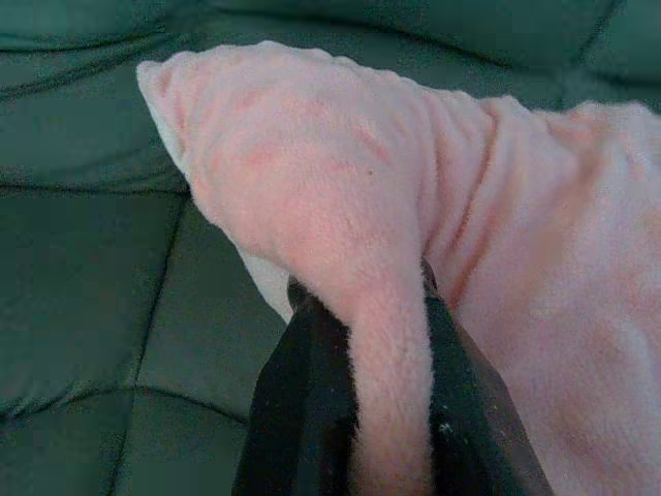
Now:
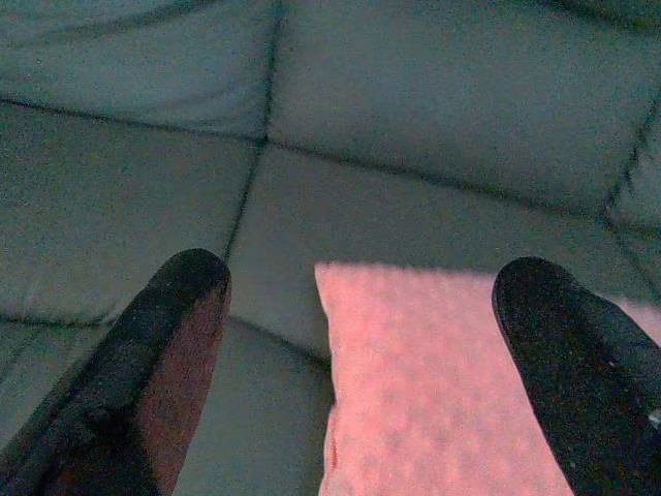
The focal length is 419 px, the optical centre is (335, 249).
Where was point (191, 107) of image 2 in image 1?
[114, 166]
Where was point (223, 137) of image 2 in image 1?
[151, 193]
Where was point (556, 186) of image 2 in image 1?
hidden
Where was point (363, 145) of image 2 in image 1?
hidden
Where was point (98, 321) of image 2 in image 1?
[7, 412]
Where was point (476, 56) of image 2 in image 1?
hidden
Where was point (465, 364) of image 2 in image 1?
hidden
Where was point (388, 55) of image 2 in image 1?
hidden
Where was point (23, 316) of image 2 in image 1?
out of view
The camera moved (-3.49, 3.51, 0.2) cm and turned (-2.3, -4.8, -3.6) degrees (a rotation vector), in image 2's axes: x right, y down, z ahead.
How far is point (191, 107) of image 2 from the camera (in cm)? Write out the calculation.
In image 1: (114, 166)
Lens distortion: small
Corrected for the turn = (114, 166) rotated by (2.3, 4.8, 3.6) degrees = (161, 140)
Parallax in y = 140 - 107 = 33 px
Pixels from centre = 140 - 249 = -109 px
Depth = (focal length * move down - pixels from centre * move ahead) / parallax = (419 * 3.51 - (-109) * 0.2) / 33 = (1470.69 - (-21.8)) / 33 = 1492.49 / 33 = 45.2 cm
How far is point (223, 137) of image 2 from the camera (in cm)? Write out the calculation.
In image 1: (151, 193)
Lens distortion: small
Corrected for the turn = (151, 193) rotated by (2.3, 4.8, 3.6) degrees = (195, 168)
Parallax in y = 168 - 137 = 31 px
Pixels from centre = 168 - 249 = -81 px
Depth = (focal length * move down - pixels from centre * move ahead) / parallax = (419 * 3.51 - (-81) * 0.2) / 31 = (1470.69 - (-16.2)) / 31 = 1486.89 / 31 = 48.0 cm
